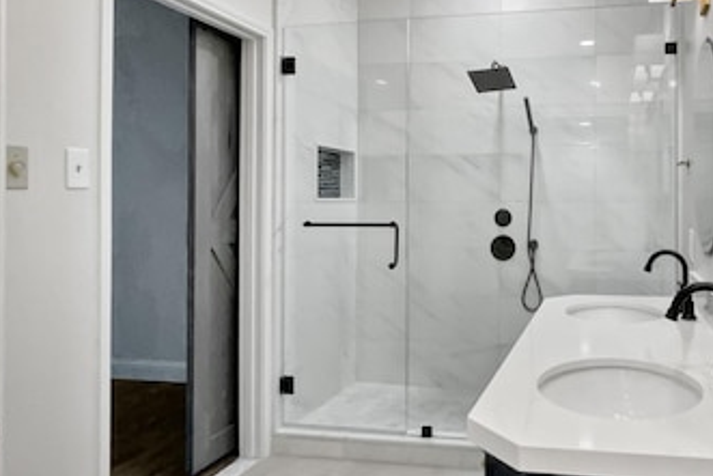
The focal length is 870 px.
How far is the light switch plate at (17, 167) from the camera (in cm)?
230.1
